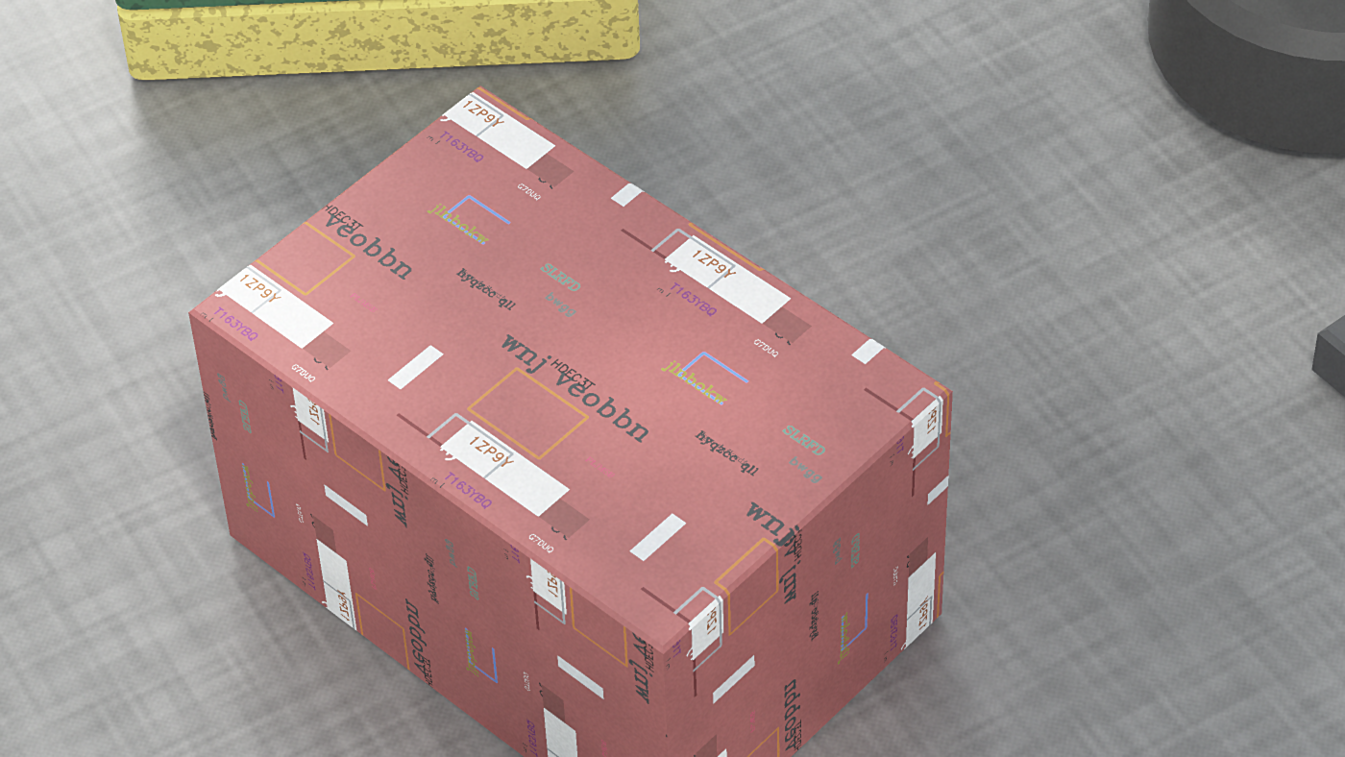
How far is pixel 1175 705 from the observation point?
694 millimetres

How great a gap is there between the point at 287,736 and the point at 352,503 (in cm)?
5.0

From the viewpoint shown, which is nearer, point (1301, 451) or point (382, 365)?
point (382, 365)

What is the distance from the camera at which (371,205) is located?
690 mm

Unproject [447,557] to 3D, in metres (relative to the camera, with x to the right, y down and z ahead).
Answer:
(-0.040, 0.032, 0.661)

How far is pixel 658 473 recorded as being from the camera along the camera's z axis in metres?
0.647

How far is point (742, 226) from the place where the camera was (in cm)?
77.5

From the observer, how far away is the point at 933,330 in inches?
29.74

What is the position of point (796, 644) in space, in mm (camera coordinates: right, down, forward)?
(22, 47, 664)

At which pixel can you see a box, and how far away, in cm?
(574, 452), 65.1 cm

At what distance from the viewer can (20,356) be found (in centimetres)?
75.7

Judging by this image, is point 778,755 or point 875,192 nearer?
point 778,755

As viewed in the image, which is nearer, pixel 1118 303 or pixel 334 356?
pixel 334 356

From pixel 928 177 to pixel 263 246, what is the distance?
139 millimetres

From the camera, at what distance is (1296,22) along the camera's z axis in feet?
2.494

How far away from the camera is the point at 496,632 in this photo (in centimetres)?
66.5

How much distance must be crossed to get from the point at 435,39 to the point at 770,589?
20.1cm

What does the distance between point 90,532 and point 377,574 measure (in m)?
0.072
